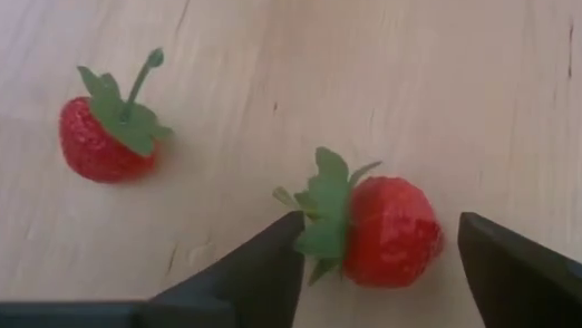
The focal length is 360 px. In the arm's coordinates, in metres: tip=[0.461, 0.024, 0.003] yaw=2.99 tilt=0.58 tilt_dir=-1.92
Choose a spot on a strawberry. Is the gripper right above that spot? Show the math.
Strawberry: pixel (378, 230)
Going straight down, the gripper lands at: (377, 235)
Offset right in the image ≈ -0.003 m
Offset up in the image ≈ 0.001 m
Image right, in the arm's axes = (cos(yaw), sin(yaw)) = (cos(2.99), sin(2.99)) = (-0.989, 0.151)
Image up, in the arm's axes = (-sin(yaw), cos(yaw)) = (-0.151, -0.989)
Move = offset right * image right + offset up * image up = -0.003 * (-0.989, 0.151) + 0.001 * (-0.151, -0.989) = (0.003, -0.001) m
Target = tip + move = (0.461, 0.024) + (0.003, -0.001) = (0.464, 0.023) m
Distance to move = sqrt(0.003^2 + (-0.001)^2) = 0.003 m
Lined up (within 0.02 m)? 0.003 < 0.02, so yes
